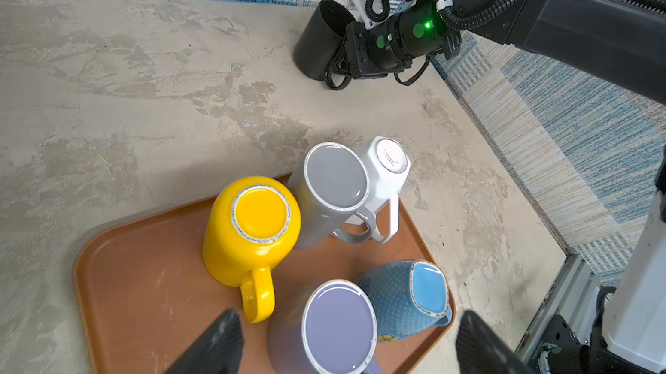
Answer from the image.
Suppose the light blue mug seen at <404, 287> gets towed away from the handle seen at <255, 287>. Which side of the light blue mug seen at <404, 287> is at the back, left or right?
Left.
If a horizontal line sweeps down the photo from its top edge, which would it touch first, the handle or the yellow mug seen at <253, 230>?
The yellow mug.
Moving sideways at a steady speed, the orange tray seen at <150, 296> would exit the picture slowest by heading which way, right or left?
Right.
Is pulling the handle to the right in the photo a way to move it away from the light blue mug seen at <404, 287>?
No.
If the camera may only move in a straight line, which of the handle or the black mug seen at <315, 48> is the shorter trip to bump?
The handle.
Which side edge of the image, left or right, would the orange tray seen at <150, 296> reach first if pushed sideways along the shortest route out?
Left.
